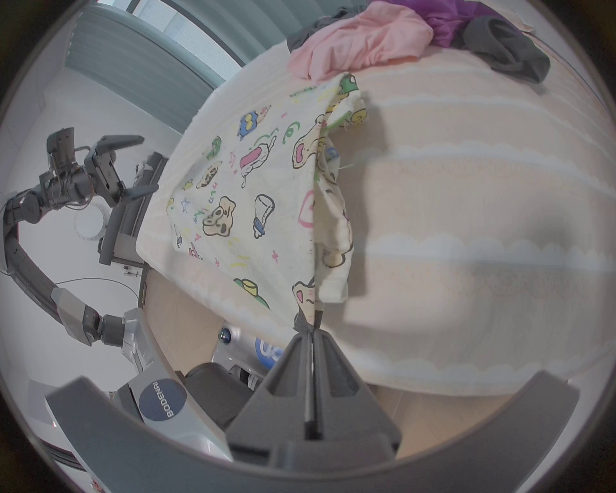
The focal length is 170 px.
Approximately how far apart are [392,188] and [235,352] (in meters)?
0.494

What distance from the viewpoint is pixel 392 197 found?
0.354 feet

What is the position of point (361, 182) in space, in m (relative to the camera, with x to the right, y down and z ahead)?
(0.043, -0.051, 0.123)

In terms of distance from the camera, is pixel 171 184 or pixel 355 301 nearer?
pixel 355 301

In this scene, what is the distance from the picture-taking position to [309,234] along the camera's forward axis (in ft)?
0.279

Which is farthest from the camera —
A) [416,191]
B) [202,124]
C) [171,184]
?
[202,124]

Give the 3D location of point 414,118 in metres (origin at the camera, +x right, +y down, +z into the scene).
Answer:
(0.097, -0.116, 0.110)

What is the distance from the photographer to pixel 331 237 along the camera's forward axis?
9.5 cm

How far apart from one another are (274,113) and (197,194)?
136 millimetres

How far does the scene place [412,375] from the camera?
0.077m

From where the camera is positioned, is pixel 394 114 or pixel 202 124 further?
pixel 202 124

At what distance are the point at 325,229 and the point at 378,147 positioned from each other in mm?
95

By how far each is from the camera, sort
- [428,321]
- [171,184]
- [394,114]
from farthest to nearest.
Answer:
[171,184] > [394,114] > [428,321]

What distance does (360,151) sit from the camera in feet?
0.426

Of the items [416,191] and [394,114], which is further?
[394,114]

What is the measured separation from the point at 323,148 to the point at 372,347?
5.01 inches

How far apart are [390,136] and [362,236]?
9.5 centimetres

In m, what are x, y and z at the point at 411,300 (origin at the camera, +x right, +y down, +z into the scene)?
(0.062, 0.032, 0.087)

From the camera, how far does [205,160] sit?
0.691ft

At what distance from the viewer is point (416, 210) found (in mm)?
98

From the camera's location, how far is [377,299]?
0.321 feet

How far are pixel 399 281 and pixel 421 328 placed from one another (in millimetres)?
32

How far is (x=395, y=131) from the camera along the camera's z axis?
11.7 cm
